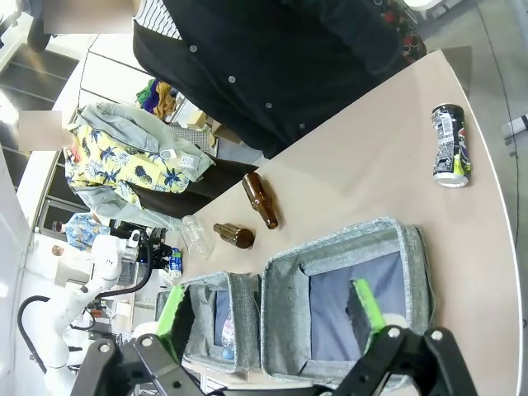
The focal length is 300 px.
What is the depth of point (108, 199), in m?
1.31
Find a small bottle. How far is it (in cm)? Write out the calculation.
Position in the image: (261, 201)
Edges: (252, 205), (270, 196)
Span in the image = √((270 − 252)² + (205 − 196)²) = 20 px
True span ≈ 5.0 cm
Distance = focal length × true span / span in the image = 300 × 5.0 / 20 = 75.0 cm
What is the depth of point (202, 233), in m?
1.04
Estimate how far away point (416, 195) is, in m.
0.41
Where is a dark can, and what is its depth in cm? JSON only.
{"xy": [451, 168], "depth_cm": 32.6}
